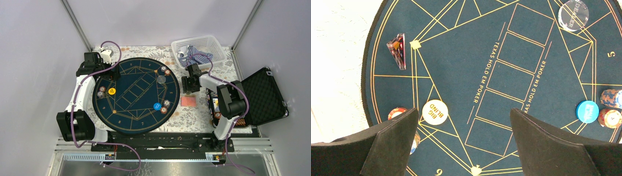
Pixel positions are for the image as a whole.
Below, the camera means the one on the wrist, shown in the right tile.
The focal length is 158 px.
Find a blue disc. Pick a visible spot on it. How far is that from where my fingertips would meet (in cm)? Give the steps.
Where the fingertips would meet: at (464, 109), depth ≈ 14.9 cm
Blue disc: at (587, 111), depth ≈ 34.2 cm
Ahead = object depth - fingertip depth = 34.2 - 14.9 = 19.3 cm
Right of the fingertips ≈ 26.5 cm
Down from the fingertips ≈ 2.9 cm
Straight-line distance = √(ahead² + right² + down²) = √(19.3² + 26.5² + 2.9²) = 32.9 cm
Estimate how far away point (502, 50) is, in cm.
32.5
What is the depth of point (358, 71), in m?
0.30
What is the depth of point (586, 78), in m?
0.34
